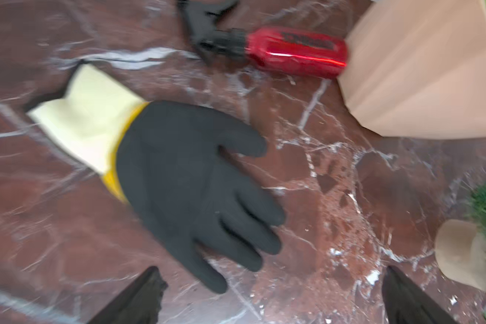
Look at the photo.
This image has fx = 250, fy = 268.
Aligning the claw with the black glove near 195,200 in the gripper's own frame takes 6.8 cm left and 6.1 cm down.
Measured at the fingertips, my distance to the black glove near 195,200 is 14.6 cm.
